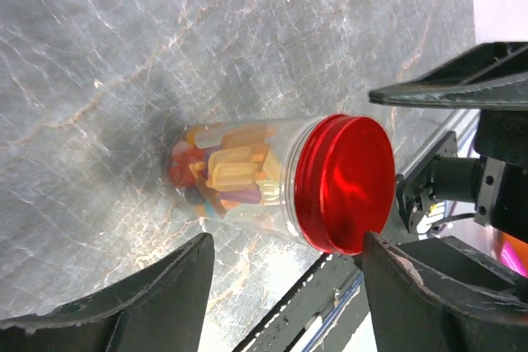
<question>Q: lateral offset of the red lid at (345, 167) from the end effector's fingertips.
Options: 1.0 inches left | 1.0 inches right</question>
<answer>1.0 inches right</answer>
<question>How far are the tips of the gripper jaws from the jar at (286, 178)?
Options: 2.0 inches | 4.0 inches | 7.9 inches | 1.0 inches</question>
<answer>1.0 inches</answer>
<question>how far in front of the tool tip is the red lid at (345, 167), along the approach
I need it in inches.</question>
<answer>0.8 inches.</answer>
